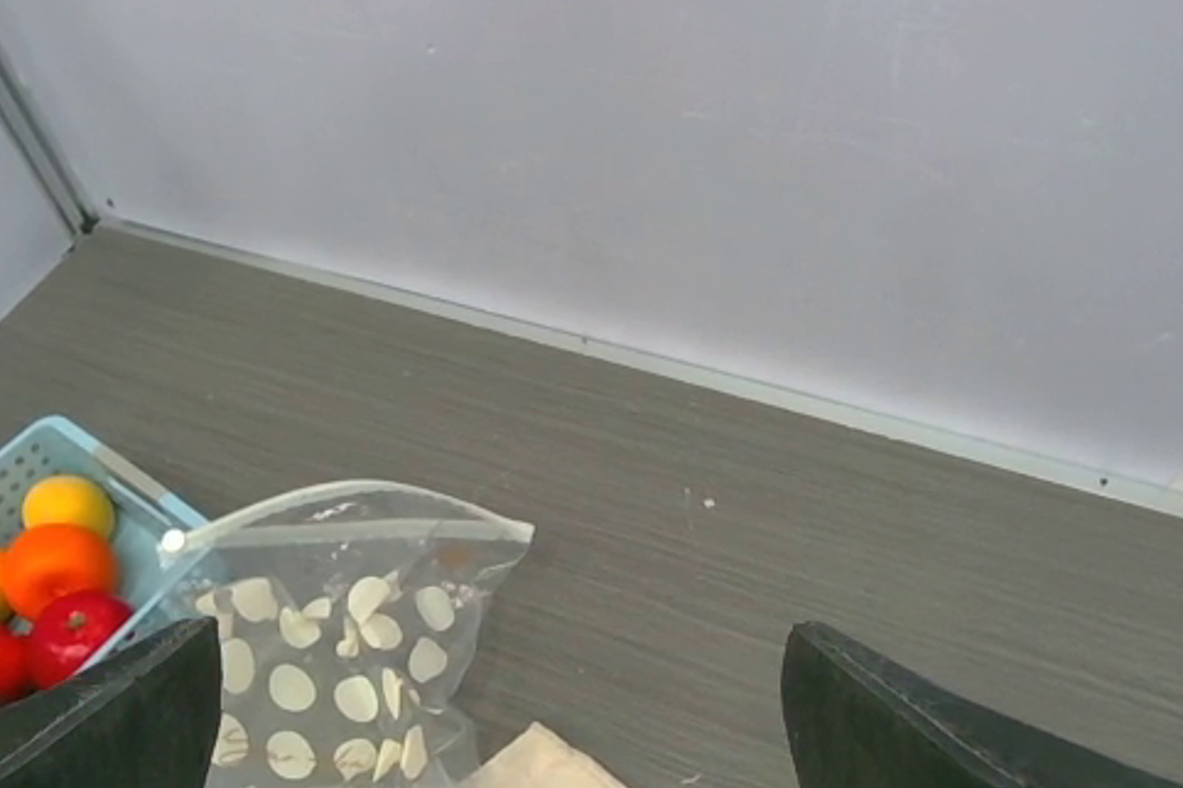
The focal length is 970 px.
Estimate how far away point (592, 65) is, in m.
0.629
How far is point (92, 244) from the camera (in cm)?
99.3
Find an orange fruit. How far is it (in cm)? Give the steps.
Location: (52, 560)
Opposite edges: (3, 584), (108, 545)
Size in the image = sqrt((108 - 3)**2 + (584 - 545)**2) = 112 px
True size ~ 7.5 cm
Depth = focal length * true size / size in the image = 970 * 7.5 / 112 = 65.0 cm
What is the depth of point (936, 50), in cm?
52.7
